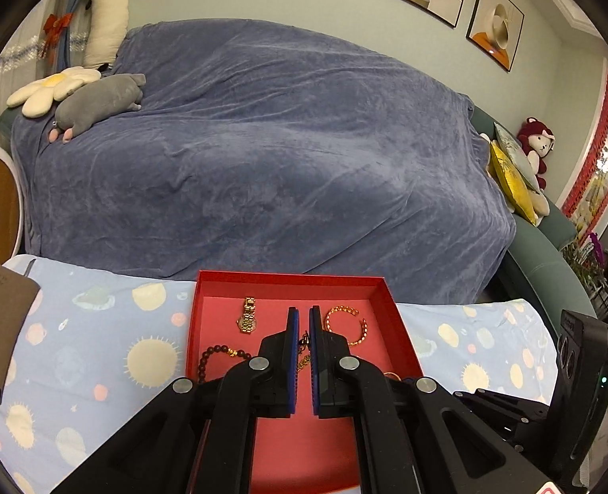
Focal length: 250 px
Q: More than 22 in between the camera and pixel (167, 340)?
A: no
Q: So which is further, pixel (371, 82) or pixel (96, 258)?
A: pixel (371, 82)
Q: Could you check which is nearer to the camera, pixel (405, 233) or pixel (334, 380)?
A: pixel (334, 380)
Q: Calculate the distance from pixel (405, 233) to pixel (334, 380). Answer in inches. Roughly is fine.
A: 31 in
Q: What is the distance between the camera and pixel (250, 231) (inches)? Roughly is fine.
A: 28 in
